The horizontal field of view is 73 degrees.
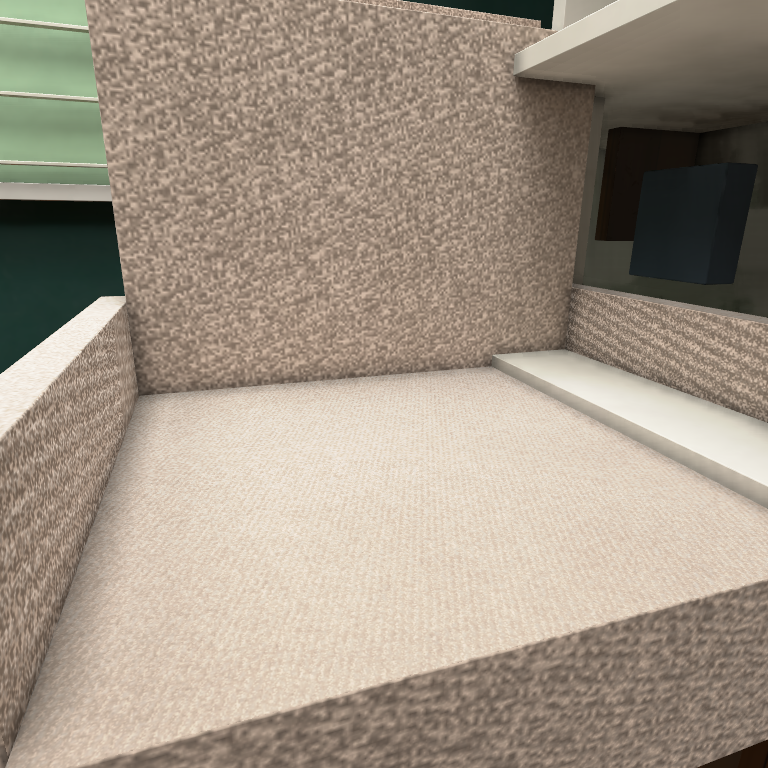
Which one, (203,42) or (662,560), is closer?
(662,560)

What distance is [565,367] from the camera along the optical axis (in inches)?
39.49

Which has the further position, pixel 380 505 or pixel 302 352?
pixel 302 352

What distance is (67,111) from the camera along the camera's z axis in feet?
5.338

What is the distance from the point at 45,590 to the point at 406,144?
831mm

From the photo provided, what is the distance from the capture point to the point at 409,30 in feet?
2.829

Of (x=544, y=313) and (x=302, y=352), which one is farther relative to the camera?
(x=544, y=313)

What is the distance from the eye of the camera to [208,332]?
2.954 ft

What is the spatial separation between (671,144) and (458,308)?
3.168 ft

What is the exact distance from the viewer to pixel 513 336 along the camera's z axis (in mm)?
1095

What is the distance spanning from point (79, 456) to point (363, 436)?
35.5 cm

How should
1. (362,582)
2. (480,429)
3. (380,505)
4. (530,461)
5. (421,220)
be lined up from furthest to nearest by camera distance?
(421,220), (480,429), (530,461), (380,505), (362,582)

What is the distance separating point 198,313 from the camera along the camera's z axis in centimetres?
88.6

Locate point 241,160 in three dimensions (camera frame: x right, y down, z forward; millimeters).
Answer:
(-229, -359, 840)

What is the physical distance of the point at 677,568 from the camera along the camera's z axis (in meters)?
0.463

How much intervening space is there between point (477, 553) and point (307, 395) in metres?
0.497

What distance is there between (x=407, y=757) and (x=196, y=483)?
36.0cm

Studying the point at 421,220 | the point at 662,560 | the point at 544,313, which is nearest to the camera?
the point at 662,560

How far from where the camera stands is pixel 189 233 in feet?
2.777

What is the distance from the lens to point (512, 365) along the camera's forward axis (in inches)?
40.20

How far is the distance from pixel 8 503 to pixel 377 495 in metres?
0.344

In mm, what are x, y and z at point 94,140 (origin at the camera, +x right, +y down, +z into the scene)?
(-925, -778, 1670)

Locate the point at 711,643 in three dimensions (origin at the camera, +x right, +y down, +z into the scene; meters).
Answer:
(0.282, 0.224, 0.450)
